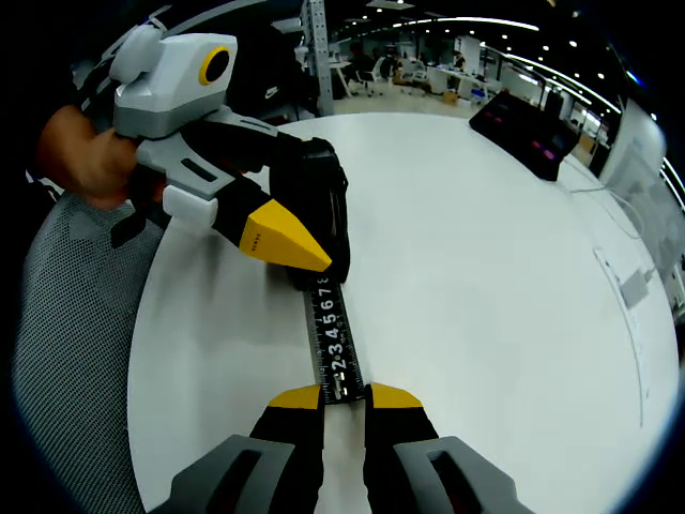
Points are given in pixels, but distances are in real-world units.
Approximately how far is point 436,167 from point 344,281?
0.714 feet

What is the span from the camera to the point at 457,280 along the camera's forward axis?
0.167 metres

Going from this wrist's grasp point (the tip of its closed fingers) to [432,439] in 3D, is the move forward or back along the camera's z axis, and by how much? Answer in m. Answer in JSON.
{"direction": "back", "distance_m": 0.071}

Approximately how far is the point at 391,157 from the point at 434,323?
23.9 cm

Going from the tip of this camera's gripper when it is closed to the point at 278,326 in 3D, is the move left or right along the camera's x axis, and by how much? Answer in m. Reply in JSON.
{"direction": "left", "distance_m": 0.052}

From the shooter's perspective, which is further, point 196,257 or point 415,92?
point 415,92

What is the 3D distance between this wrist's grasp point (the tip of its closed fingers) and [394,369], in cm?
2.8

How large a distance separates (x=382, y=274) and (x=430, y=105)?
3650 millimetres

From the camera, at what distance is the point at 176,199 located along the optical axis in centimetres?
8.5

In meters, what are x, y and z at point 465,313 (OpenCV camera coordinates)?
(0.089, 0.031, 0.151)

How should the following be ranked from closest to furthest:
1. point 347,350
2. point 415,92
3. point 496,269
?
point 347,350 → point 496,269 → point 415,92

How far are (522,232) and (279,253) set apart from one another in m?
0.244

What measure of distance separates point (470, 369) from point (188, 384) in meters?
0.206

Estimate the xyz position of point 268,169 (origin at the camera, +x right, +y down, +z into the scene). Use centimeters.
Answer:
(-11.4, -15.0, 29.6)

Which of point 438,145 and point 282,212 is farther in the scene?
point 438,145

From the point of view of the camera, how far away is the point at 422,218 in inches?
8.22

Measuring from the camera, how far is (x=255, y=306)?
166 millimetres

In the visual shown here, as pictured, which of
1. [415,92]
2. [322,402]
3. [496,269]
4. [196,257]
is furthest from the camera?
[415,92]

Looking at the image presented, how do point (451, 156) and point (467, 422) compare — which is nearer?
point (467, 422)

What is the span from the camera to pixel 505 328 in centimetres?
13.9

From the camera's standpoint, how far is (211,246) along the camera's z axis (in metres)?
0.212

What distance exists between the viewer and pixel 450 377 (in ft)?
0.413

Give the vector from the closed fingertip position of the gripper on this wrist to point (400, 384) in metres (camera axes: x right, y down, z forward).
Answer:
(0.031, 0.009, 0.002)

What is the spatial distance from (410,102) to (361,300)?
368.1cm

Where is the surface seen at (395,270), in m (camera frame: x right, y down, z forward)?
(0.039, -0.001, 0.177)

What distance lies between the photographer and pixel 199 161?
0.313 feet

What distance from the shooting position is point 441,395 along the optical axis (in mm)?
120
